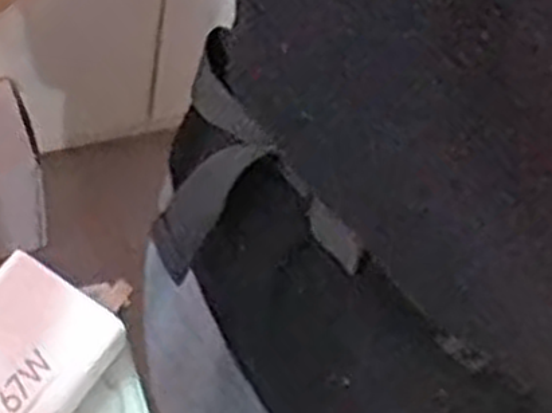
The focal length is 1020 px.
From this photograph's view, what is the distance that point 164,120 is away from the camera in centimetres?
126.3

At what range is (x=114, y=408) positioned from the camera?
14.42 inches

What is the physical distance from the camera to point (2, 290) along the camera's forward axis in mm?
343

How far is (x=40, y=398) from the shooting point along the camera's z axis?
330mm

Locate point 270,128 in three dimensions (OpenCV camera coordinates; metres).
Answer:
(-0.003, -0.029, 0.376)

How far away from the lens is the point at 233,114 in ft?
1.277

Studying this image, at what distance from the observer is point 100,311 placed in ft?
1.132

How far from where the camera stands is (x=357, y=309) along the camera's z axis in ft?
1.251

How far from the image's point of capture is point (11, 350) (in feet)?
1.088

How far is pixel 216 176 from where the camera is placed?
1.309 ft

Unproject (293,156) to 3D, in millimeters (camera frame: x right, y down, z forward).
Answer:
(5, -18, 375)
